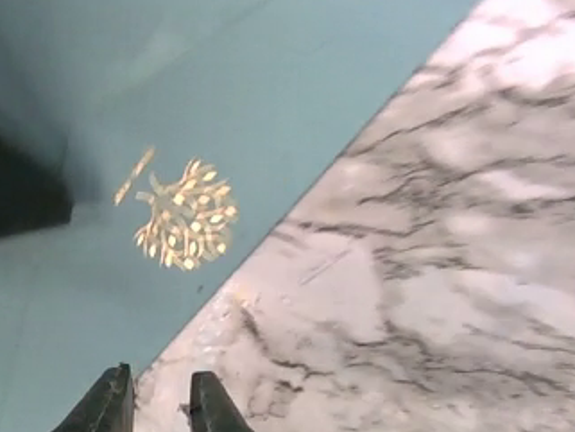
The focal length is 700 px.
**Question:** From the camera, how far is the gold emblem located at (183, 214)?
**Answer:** 197 mm.

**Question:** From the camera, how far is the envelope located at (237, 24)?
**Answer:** 188 mm.

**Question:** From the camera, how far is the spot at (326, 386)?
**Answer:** 200 mm.

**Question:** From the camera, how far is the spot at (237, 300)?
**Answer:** 200 mm.

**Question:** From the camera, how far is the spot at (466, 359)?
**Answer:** 193 mm.

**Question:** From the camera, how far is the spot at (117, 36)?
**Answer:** 193 mm.

